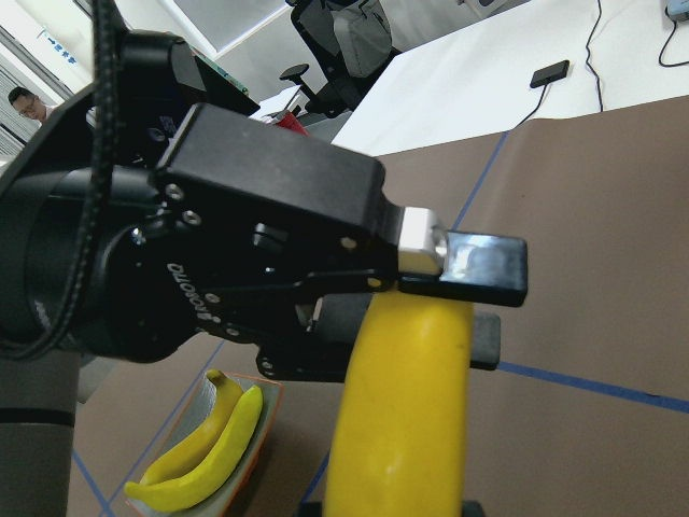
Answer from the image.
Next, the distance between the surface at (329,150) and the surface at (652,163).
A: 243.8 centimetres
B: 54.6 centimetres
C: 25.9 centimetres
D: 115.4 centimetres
B
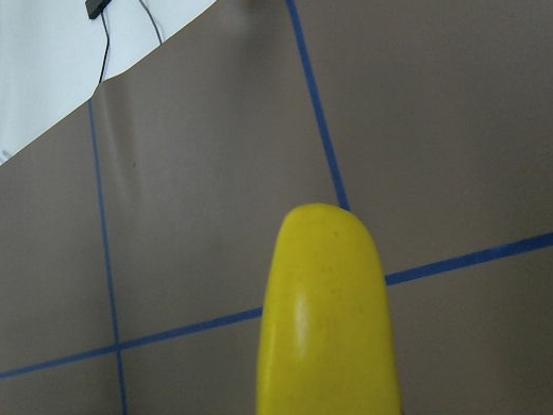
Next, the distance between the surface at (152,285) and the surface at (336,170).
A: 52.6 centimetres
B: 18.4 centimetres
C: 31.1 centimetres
C
